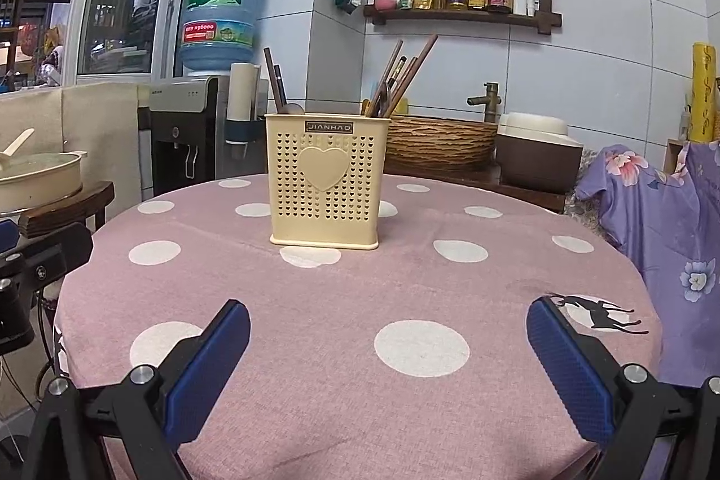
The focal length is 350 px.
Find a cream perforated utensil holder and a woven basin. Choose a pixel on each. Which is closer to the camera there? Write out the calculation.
Cream perforated utensil holder: pixel (326, 184), depth ≈ 39.0 cm
Woven basin: pixel (440, 143), depth ≈ 92.4 cm
Depths: 39.0 < 92.4
Closer to the camera: cream perforated utensil holder
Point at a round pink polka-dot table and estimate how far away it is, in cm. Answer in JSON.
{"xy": [330, 374], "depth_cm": 20.7}
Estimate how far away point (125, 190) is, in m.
0.925
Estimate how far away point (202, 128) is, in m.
0.876
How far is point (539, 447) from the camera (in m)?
0.147
